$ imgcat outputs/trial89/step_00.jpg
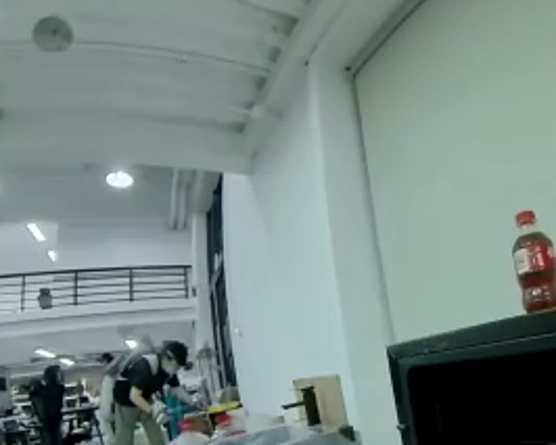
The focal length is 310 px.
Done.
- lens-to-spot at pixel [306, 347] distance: 4.8 feet
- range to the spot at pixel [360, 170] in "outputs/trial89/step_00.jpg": 4.9 feet
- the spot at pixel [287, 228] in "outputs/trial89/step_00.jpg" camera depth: 6.0 feet
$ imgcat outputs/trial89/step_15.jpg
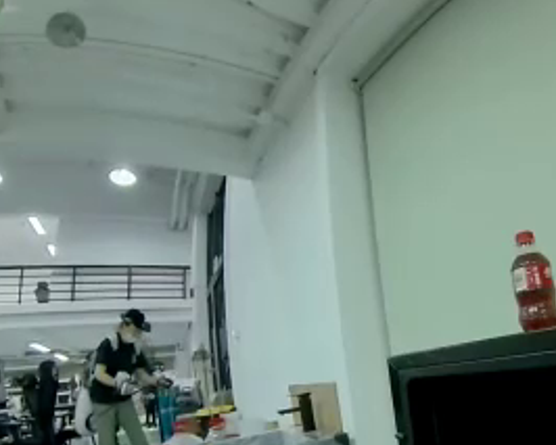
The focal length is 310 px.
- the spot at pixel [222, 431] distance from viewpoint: 6.3 feet
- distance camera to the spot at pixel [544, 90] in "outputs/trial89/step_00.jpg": 2.3 feet
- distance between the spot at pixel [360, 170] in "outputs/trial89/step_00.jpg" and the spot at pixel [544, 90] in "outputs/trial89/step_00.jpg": 2.9 feet
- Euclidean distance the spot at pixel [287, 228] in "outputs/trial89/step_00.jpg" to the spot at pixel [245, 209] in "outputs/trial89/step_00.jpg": 3.2 feet
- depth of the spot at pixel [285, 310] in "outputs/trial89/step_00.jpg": 5.8 feet
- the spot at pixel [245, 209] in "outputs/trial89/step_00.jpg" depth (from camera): 9.0 feet
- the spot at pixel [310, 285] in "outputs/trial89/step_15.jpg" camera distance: 4.9 feet
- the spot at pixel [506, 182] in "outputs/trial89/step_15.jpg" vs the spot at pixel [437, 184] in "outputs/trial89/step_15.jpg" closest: the spot at pixel [506, 182] in "outputs/trial89/step_15.jpg"
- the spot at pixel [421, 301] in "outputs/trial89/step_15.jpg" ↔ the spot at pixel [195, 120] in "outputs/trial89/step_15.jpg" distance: 7.2 feet
